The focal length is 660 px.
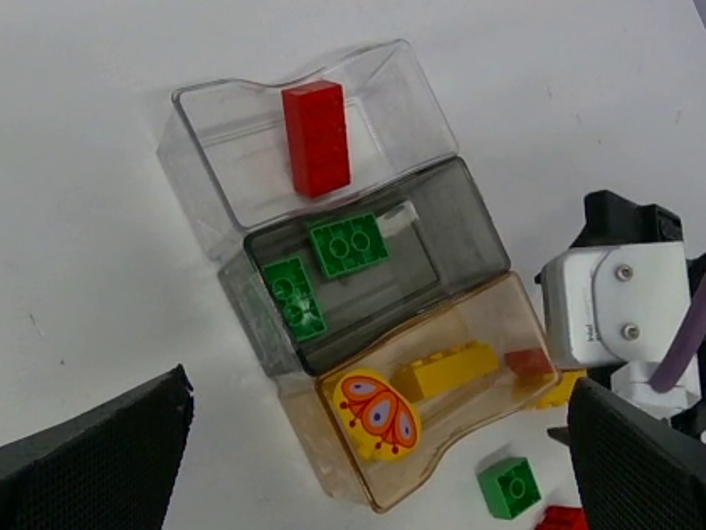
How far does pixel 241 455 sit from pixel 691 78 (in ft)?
1.984

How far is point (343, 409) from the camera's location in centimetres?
37.5

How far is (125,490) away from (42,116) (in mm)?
310

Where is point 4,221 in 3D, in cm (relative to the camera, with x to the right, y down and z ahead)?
(-17.8, -2.2, 35.1)

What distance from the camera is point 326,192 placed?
0.424m

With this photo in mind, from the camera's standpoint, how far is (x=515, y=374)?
1.475 feet

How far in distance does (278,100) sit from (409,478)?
25.4 cm

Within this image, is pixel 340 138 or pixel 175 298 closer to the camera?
pixel 175 298

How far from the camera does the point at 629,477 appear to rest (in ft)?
0.338

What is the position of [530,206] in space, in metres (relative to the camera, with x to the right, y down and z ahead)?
(0.144, -0.048, 0.529)

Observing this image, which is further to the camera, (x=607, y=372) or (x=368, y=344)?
(x=368, y=344)

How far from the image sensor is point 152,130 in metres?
0.399

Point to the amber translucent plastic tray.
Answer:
[458, 433]

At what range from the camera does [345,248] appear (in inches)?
16.29

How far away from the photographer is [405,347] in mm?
442

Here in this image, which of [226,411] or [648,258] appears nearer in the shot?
[648,258]

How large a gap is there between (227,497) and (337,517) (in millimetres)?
70

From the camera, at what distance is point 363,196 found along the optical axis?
0.404 m
